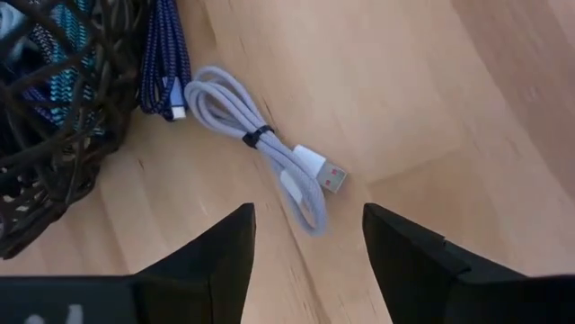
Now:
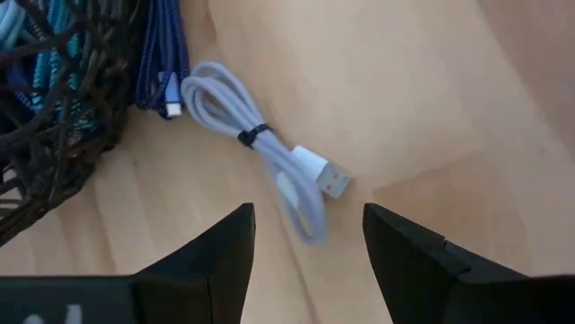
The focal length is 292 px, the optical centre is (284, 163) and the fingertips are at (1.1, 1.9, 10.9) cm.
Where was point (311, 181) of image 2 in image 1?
[312, 178]
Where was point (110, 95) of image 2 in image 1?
[119, 102]
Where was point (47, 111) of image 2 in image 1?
[68, 123]
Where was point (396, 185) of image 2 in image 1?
[388, 179]
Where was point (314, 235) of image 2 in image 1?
[317, 226]
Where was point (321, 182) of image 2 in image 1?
[320, 178]
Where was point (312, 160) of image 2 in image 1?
[311, 158]
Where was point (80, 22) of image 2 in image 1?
[94, 38]
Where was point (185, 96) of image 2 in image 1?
[189, 100]
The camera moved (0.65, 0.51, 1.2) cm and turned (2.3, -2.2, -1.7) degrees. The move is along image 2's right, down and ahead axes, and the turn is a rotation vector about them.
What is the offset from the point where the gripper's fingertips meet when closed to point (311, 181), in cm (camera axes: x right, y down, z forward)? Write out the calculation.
Same point in image 1: (312, 178)
Lens distortion: small
With the camera's turn undone = (312, 178) rotated by (-2.3, 2.2, 1.7) degrees = (323, 191)
Disparity in x = 323 - 311 = 12 px
Pixels from centre = 323 - 284 = 39 px
Depth = (focal length · move right - pixels from centre · move ahead) / disparity = (292 · 0.65 - 39 · 1.2) / 12 = (189.8 - 46.8) / 12 = 143 / 12 = 11.9 cm
Right of the camera = (x - centre x) · depth / focal length = (311 - 284) · 11.9 / 292 = 1.1 cm
Down from the camera = (y - centre y) · depth / focal length = (181 - 163) · 11.9 / 292 = 0.7 cm
Offset = (right, down, depth) - fingertips = (1.1, 0.7, 11.9) - (1.1, 1.9, 10.9) = (0.0, -1.2, 1.0) cm
Between the fingers? maybe
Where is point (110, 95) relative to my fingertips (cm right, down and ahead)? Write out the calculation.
Same point in image 1: (119, 102)
Lens distortion: small
With the camera's turn undone = (119, 102) rotated by (-2.3, 2.2, 1.7) degrees = (136, 111)
Disparity in x = 136 - 110 = 26 px
Pixels from centre = 136 - 284 = -148 px
Depth = (focal length · move right - pixels from centre · move ahead) / disparity = (292 · 0.65 - (-148) · 1.2) / 26 = (189.8 - (-177.6)) / 26 = 367.4 / 26 = 14.1 cm
Right of the camera = (x - centre x) · depth / focal length = (110 - 284) · 14.1 / 292 = -8.4 cm
Down from the camera = (y - centre y) · depth / focal length = (95 - 163) · 14.1 / 292 = -3.3 cm
Offset = (right, down, depth) - fingertips = (-8.4, -3.3, 14.1) - (1.1, 1.9, 10.9) = (-9.5, -5.2, 3.2) cm
Between the fingers? no
